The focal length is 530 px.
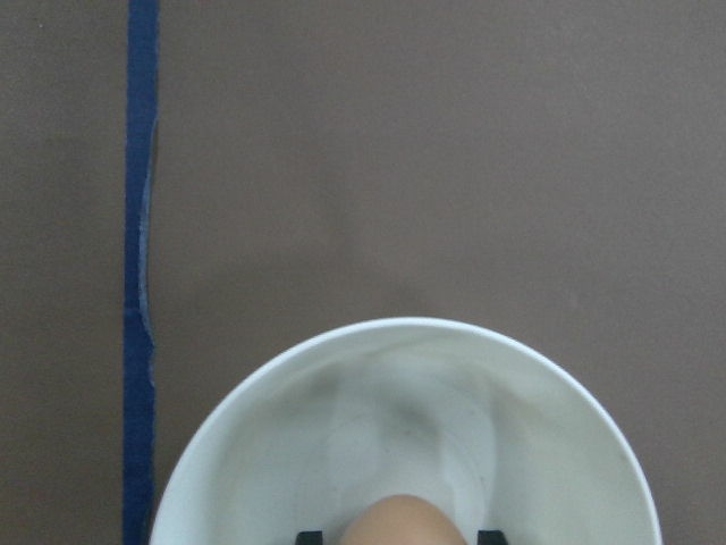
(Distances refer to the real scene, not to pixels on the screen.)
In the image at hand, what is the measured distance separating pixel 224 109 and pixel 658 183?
0.147 metres

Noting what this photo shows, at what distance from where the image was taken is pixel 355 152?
0.174 metres

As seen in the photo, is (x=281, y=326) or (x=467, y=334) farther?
(x=281, y=326)

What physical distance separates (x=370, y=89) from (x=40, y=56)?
10.7cm

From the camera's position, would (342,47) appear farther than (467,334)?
Yes

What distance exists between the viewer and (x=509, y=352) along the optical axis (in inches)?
5.81

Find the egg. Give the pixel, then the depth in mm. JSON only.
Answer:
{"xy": [407, 521], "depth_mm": 157}

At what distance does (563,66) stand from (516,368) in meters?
0.105

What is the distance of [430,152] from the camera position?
6.89 inches

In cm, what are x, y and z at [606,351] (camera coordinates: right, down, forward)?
(8.1, 2.5, 17.5)

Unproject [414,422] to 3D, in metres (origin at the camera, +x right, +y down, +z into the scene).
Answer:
(0.016, 0.046, 0.166)

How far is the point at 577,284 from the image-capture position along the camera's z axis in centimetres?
17.6

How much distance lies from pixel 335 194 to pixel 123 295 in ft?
0.245

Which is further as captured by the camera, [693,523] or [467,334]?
[693,523]

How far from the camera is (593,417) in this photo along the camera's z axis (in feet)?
0.471

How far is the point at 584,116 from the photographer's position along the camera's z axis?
0.179m

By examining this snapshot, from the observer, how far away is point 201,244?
16.9 centimetres

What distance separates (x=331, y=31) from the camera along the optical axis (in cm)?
17.5

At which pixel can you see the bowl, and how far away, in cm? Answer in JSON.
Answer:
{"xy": [284, 454], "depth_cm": 16.0}
